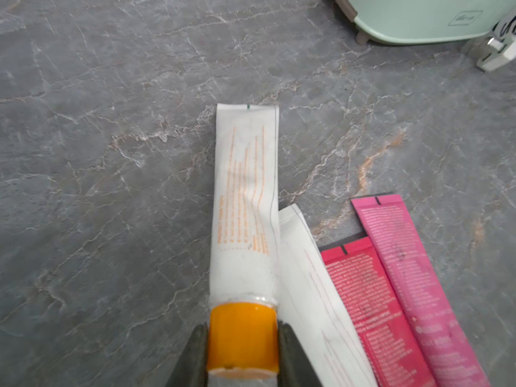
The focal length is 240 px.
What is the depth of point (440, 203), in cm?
21.4
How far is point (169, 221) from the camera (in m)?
0.156
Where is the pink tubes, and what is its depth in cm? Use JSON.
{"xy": [421, 317], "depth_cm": 15.1}
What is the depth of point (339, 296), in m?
0.148
